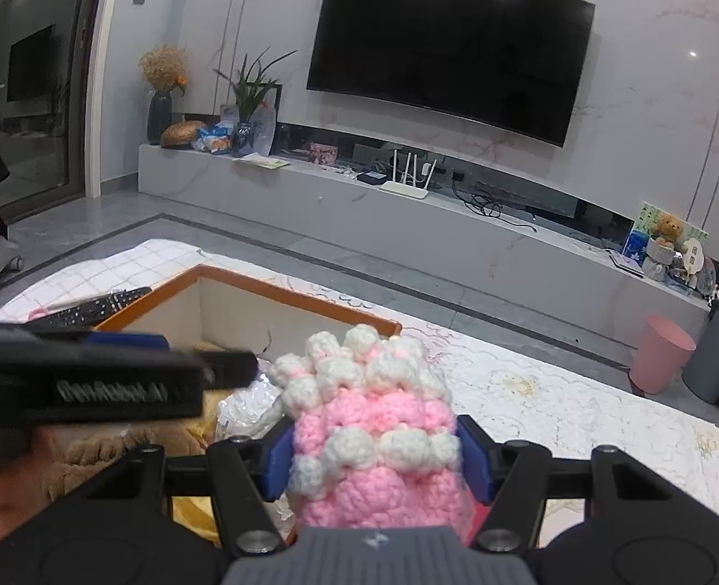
* **point (601, 264) / point (421, 308) distance (m):** 0.77
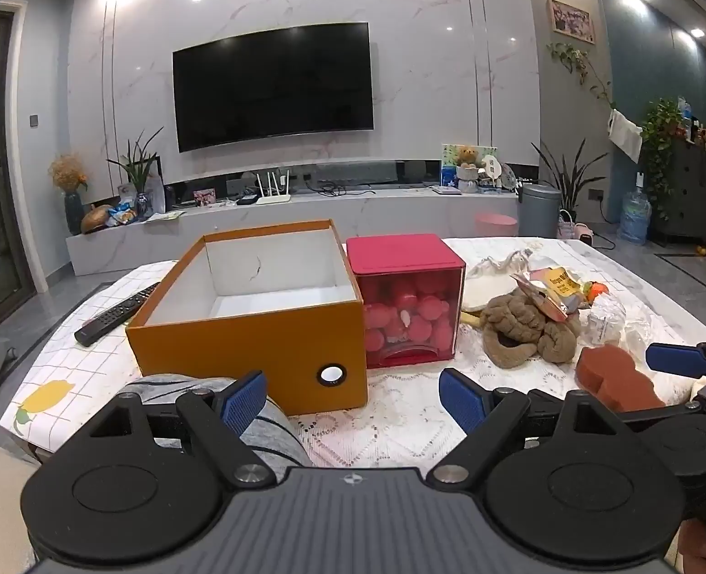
* **point (161, 209) / point (429, 100) distance (m):** 1.85
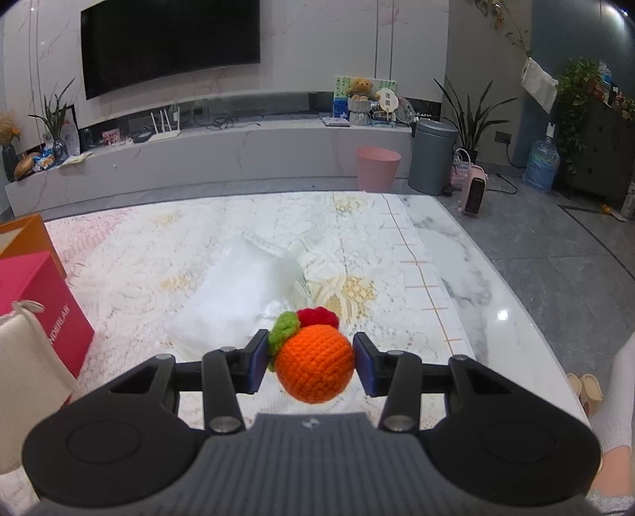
* **point (280, 293) / point (368, 18) distance (m):** 1.86
